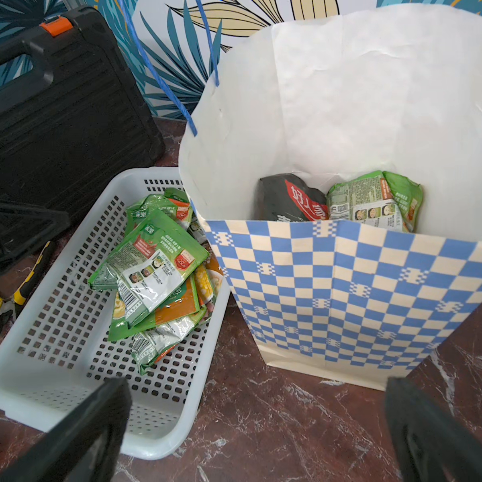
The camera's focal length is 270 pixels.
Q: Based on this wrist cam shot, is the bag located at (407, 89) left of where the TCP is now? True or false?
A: False
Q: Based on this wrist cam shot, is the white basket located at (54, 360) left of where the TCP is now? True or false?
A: True
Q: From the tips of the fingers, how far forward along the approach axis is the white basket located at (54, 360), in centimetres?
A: About 21.1 cm, forward only.
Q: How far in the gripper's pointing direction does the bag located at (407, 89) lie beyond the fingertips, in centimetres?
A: The bag located at (407, 89) is 28.5 cm ahead.
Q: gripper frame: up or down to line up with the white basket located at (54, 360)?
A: Move down.
